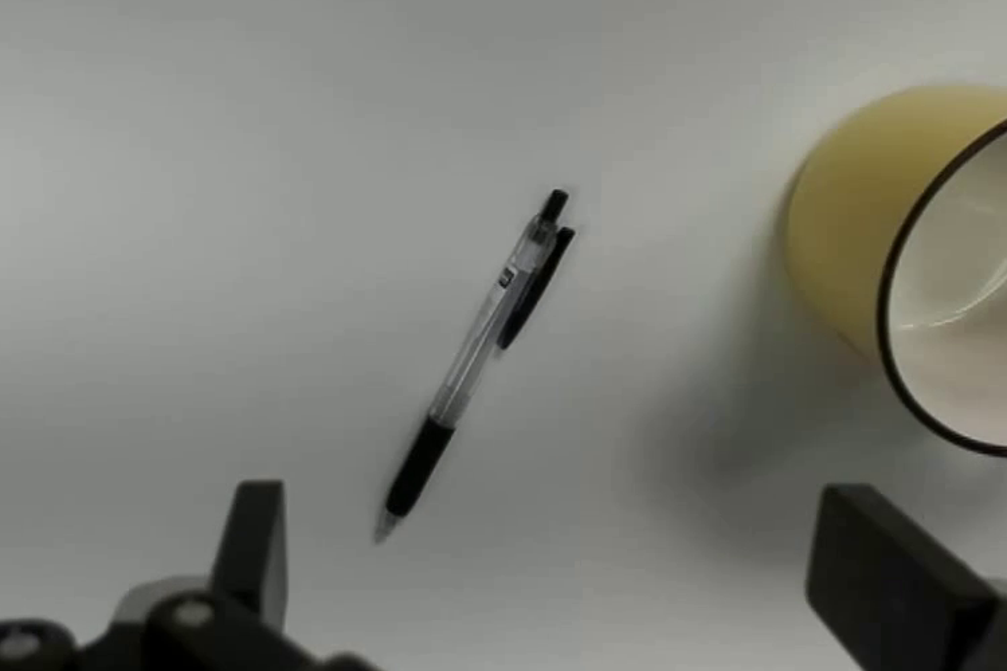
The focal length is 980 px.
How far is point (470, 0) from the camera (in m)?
0.31
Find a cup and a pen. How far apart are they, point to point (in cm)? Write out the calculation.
Cup: pixel (1006, 214), depth ≈ 32.4 cm
Pen: pixel (535, 247), depth ≈ 33.7 cm
Gap across the image ≈ 15.3 cm
Depth gap = 33.7 − 32.4 = 1.3 cm
Total distance = √(gap across the image² + depth gap²) = √(15.3² + 1.3²) = 15.4 cm
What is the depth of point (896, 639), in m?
0.14
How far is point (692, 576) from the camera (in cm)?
39.0
